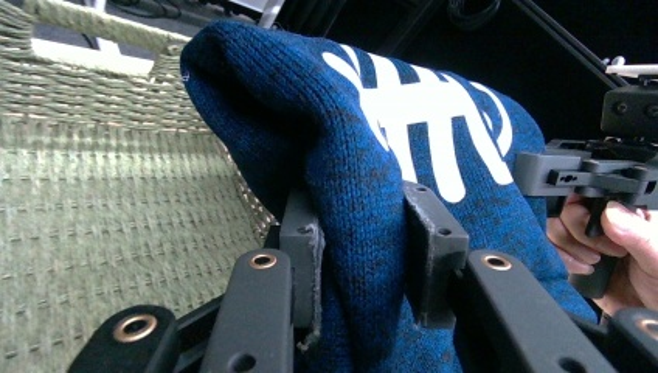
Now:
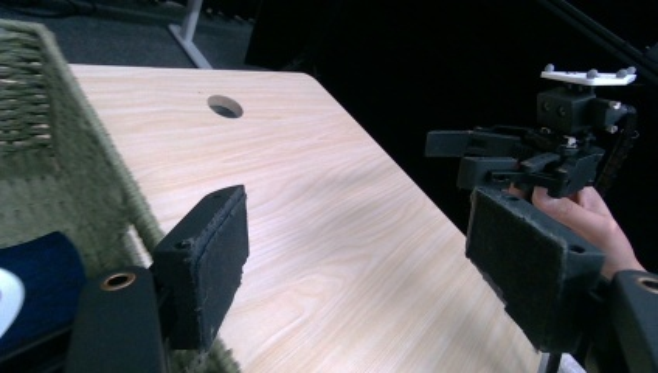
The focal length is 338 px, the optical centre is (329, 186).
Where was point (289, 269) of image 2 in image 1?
hidden
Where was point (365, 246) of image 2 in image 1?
hidden
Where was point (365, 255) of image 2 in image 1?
hidden
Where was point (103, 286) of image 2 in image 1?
on the gripper
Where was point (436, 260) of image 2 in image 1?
hidden
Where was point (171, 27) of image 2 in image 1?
hidden
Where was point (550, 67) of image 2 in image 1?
moved
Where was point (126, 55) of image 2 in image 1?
hidden
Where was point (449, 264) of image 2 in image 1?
hidden
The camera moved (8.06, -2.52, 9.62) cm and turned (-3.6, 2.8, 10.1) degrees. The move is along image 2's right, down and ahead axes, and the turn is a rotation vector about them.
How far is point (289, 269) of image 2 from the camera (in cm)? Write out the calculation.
Same point in image 1: hidden, so can't triangulate
Depth by eye ≈ 34.0 cm
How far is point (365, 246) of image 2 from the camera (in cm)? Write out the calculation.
Same point in image 1: hidden, so can't triangulate
Depth by eye ≈ 41.8 cm
